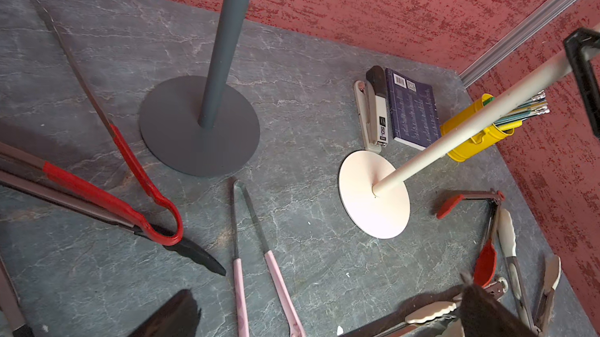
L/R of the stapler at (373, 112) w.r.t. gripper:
right
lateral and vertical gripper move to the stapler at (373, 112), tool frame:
8cm to the right, 8cm down
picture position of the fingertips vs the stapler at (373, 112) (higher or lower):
lower
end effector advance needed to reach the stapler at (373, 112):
39cm
